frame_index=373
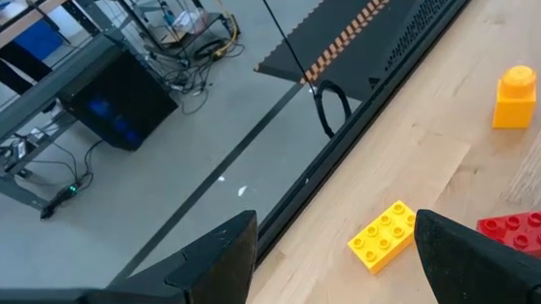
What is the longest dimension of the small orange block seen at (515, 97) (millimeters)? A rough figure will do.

61mm

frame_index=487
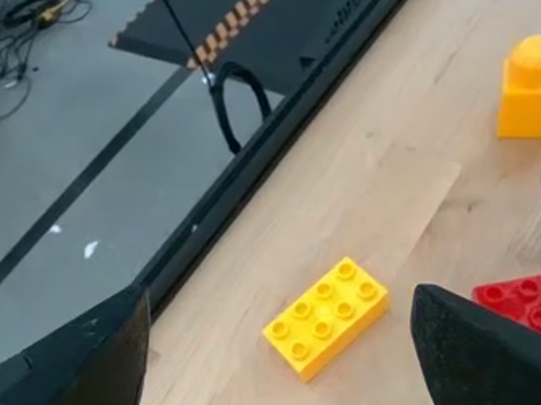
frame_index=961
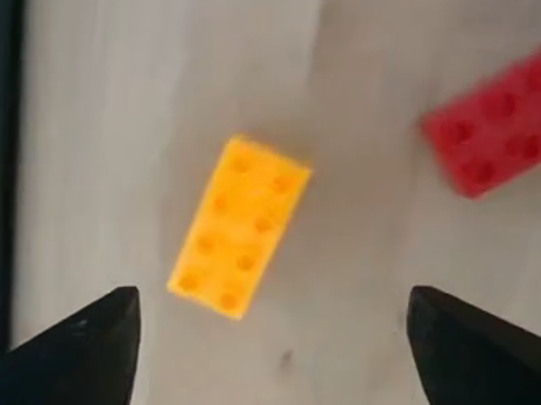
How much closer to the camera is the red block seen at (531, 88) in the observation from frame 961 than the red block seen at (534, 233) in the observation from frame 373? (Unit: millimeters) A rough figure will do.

69mm

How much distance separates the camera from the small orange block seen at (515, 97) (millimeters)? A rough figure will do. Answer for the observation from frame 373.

285mm

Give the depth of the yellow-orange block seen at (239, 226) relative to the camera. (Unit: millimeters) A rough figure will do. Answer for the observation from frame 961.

190mm

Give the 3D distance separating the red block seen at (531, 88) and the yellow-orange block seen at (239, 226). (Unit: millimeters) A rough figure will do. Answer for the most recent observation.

106mm

